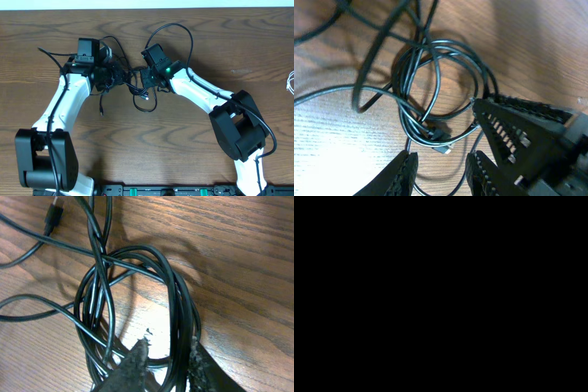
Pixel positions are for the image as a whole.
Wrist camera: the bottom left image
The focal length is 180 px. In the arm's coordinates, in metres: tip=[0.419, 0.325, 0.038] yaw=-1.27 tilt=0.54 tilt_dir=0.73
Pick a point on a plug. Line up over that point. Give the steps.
Plug: pixel (54, 215)
Where the gripper would land: (164, 356)
Offset right in the picture ≈ -0.110 m
Offset up in the picture ≈ 0.109 m
Picture right, in the arm's axes = (cos(yaw), sin(yaw)) = (cos(-1.27), sin(-1.27)) = (0.296, -0.955)
Picture up, in the arm's axes = (-sin(yaw), cos(yaw)) = (0.955, 0.296)
Move = offset right × picture right + offset up × picture up = -0.110 × (0.296, -0.955) + 0.109 × (0.955, 0.296) = (0.072, 0.137) m
New position = tip + move = (0.419, 0.325) + (0.072, 0.137) = (0.491, 0.462) m
Length of the move = √(0.072² + 0.137²) = 0.155 m
Already lined up (within 0.02 m)? 0.155 ≥ 0.02, so no
